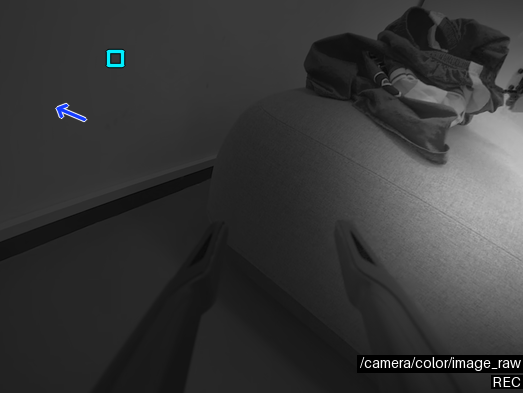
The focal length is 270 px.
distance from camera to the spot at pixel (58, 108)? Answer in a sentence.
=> It's 15.7 inches away.
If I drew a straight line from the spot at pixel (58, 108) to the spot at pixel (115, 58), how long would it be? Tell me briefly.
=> 4.5 inches or so.
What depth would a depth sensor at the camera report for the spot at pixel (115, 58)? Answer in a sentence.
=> That's 16.6 inches.
